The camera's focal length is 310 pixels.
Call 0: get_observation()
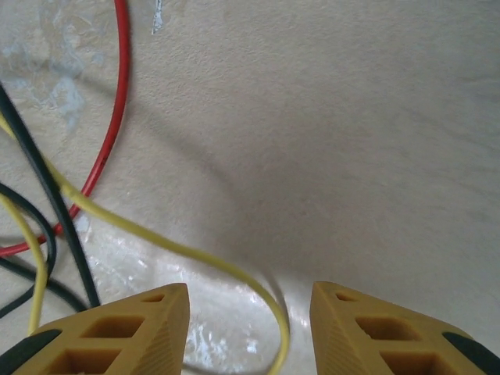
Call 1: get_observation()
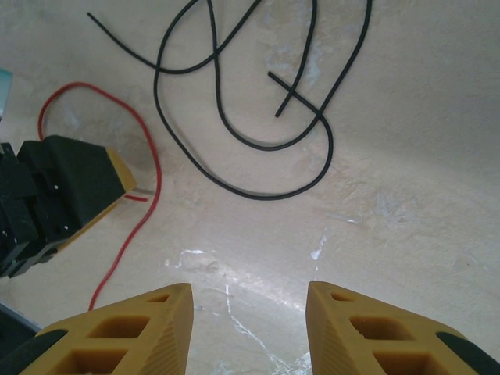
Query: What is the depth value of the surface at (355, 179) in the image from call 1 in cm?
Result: 21.1 centimetres
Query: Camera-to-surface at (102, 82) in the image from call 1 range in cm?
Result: 27.5 centimetres
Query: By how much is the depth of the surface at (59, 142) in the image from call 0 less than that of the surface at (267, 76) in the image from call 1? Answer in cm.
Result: 11.6 centimetres
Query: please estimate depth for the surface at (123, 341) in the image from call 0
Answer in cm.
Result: 6.2 centimetres
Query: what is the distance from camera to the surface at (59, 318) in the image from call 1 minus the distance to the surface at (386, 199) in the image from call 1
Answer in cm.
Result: 9.8 centimetres
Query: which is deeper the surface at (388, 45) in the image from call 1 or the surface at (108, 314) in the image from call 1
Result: The surface at (388, 45) in the image from call 1
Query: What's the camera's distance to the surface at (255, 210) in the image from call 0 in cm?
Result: 10.5 centimetres
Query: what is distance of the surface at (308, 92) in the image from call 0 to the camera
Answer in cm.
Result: 9.5 centimetres
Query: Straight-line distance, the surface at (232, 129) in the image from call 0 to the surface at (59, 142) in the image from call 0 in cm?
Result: 6.5 centimetres
